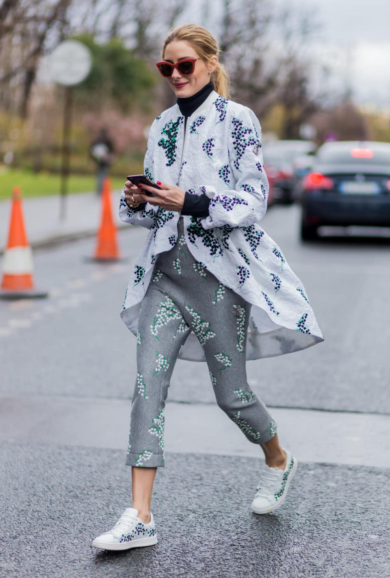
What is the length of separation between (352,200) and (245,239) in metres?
10.9

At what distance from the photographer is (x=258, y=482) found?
12.6ft

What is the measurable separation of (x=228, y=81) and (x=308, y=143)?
1263 inches

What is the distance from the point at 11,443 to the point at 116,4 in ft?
148

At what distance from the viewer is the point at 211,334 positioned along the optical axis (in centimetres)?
319

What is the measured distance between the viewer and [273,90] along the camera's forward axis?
180ft

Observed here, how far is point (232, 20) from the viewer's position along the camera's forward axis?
1718 inches

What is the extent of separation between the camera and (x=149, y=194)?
301 cm

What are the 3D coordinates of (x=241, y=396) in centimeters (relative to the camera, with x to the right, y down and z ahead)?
(17, 39, 326)

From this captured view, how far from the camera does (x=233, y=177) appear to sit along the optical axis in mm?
3139

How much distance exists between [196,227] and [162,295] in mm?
282

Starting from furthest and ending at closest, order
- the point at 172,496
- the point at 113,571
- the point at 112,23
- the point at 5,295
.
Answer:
the point at 112,23
the point at 5,295
the point at 172,496
the point at 113,571

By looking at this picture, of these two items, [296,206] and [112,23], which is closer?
[296,206]

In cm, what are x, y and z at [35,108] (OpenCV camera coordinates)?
(-763, -863, 4297)

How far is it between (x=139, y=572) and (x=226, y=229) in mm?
1180

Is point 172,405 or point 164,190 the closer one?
point 164,190

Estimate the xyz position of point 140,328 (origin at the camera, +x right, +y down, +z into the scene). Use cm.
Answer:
(-19, 14, 319)

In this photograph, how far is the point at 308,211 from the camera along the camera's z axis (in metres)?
13.9

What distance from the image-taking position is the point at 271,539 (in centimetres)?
323

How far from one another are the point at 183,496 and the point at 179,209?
1.29 metres

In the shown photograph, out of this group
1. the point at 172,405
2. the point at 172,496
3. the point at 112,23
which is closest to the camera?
the point at 172,496

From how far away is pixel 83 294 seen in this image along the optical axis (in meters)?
8.77

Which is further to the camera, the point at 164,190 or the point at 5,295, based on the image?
the point at 5,295
